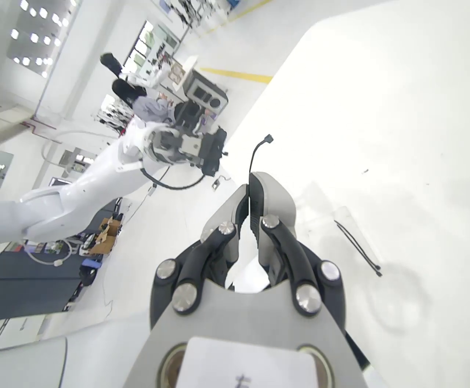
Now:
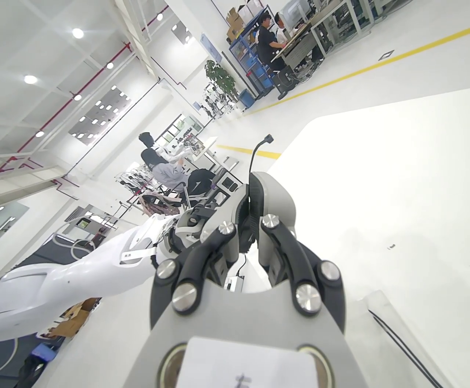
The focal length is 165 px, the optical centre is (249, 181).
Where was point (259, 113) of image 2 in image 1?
[249, 15]
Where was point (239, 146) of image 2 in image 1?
[226, 69]
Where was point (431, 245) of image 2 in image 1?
[399, 168]
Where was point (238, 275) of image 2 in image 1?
hidden
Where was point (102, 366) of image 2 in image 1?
[139, 269]
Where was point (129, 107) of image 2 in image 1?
[73, 11]
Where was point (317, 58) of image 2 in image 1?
out of view
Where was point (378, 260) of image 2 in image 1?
[350, 183]
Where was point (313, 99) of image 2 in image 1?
out of view
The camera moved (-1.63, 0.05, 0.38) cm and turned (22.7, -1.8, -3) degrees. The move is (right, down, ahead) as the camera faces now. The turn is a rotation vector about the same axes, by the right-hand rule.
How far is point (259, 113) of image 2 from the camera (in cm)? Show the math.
Same point in image 1: (249, 15)
Lens distortion: small
Without the rotation = (249, 15) rotated by (-22.7, 1.8, 3) degrees = (259, 113)
Disparity in x = 259 − 259 = 0 px, too small to triangulate
Depth by eye ≈ 417.7 cm
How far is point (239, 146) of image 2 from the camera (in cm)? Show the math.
Same point in image 1: (226, 69)
Lens distortion: small
Without the rotation = (226, 69) rotated by (-22.7, 1.8, 3) degrees = (238, 147)
Disparity in x = 238 − 239 = -1 px, too small to triangulate
Depth by eye ≈ 353.0 cm
